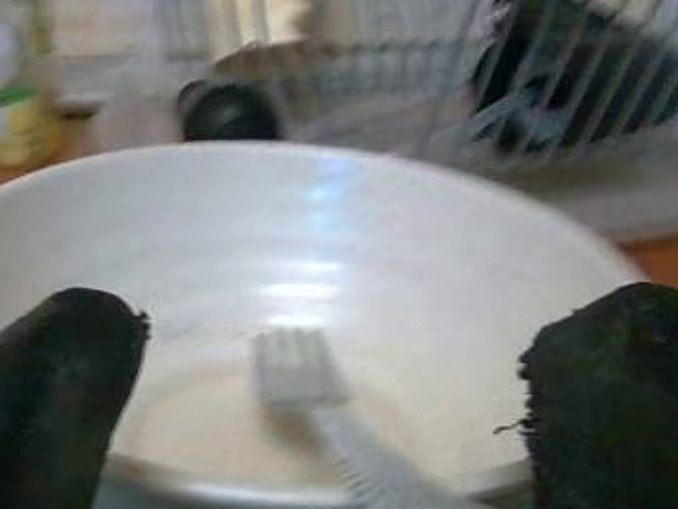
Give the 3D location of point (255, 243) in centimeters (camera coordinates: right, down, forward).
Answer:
(-2.6, -0.3, 24.4)

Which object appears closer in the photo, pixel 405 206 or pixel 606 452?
pixel 606 452

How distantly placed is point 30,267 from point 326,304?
86 millimetres

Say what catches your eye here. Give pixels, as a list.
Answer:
- fork (363, 468)

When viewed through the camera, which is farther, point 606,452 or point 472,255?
point 472,255

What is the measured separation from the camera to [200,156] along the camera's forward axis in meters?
0.243

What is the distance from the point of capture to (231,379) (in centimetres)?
22.6

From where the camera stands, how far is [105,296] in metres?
0.097

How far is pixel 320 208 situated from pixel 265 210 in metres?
0.017

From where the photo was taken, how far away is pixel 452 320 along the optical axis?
221 mm

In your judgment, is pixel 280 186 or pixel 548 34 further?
pixel 548 34

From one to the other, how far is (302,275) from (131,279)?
52 mm

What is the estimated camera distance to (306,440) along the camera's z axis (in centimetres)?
21.0

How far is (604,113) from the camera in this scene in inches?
16.98

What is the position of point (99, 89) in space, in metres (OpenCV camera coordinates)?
(-0.159, -0.109, 0.510)

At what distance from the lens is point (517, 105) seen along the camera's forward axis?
0.421m

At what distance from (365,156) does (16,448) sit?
18.9 centimetres

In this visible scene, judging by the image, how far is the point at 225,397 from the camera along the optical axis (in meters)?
0.222
